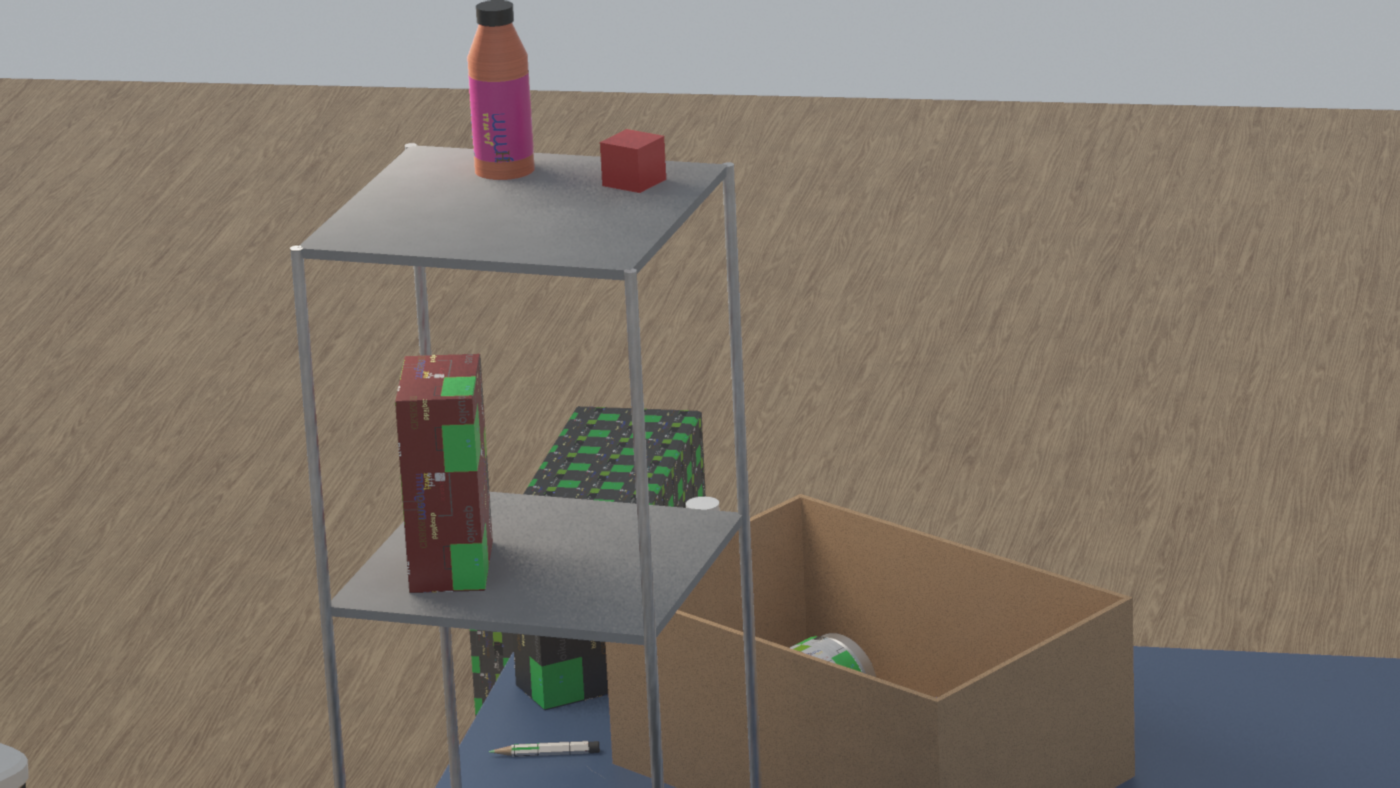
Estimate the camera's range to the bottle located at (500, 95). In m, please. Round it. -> I'd estimate 3.8 meters.
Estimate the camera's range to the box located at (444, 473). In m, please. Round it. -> I'd estimate 3.8 meters.
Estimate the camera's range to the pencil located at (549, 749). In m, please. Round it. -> I'd estimate 4.2 meters.
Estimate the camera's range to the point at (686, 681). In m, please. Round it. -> I'd estimate 4.1 meters.
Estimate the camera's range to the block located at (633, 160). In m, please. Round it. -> I'd estimate 3.8 meters.
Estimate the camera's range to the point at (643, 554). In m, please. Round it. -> I'd estimate 3.7 meters.
